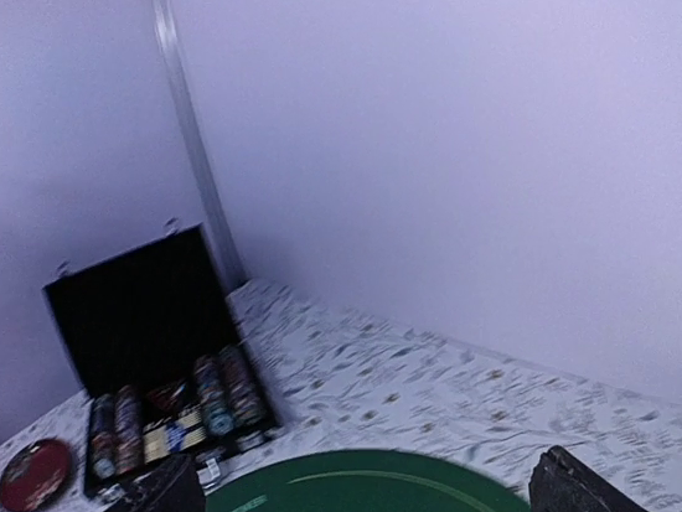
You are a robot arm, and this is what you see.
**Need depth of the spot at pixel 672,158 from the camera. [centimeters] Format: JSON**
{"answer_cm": 30.1}

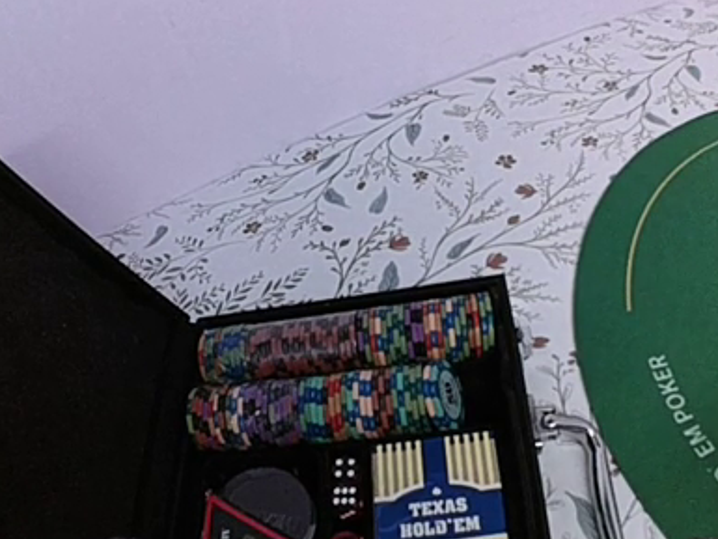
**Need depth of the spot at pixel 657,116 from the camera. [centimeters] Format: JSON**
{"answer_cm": 49.9}

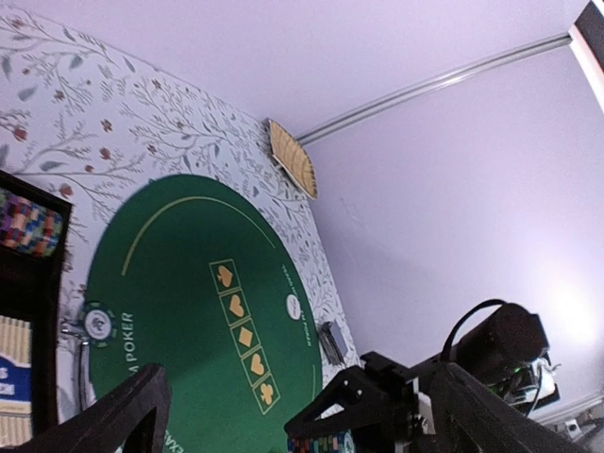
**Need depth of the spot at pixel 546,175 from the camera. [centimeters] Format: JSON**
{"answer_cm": 67.2}

